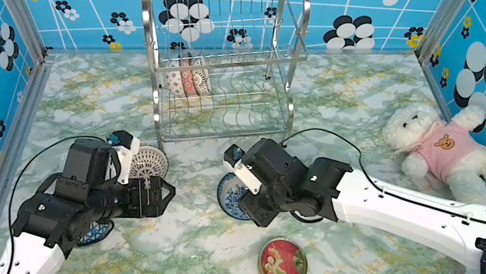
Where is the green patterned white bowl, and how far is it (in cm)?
(173, 78), 98.8 cm
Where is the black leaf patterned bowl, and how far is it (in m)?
(190, 89), 1.002 m
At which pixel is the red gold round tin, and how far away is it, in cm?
(283, 264), 80.6 cm
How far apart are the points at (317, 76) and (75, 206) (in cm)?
82.3
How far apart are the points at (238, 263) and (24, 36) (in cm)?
87.7
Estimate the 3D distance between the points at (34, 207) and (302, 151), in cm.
67.3
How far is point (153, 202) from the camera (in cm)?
67.3
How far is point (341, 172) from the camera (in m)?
0.581
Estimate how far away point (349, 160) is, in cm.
99.1
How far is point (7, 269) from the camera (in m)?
0.475
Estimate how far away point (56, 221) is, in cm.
51.8
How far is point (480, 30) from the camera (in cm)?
101.9
